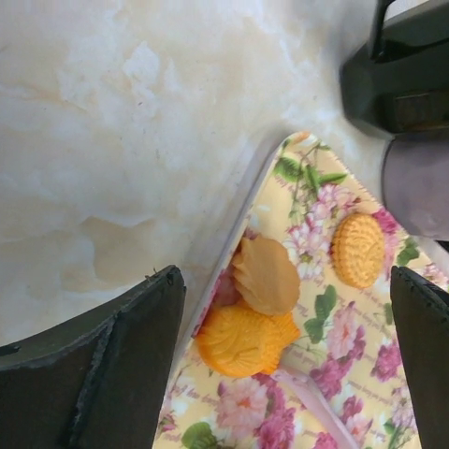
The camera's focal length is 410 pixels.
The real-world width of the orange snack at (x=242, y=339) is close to 3.1 cm.
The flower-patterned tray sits 20.0 cm from the camera.
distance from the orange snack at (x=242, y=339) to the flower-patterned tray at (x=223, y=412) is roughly 4.5 cm
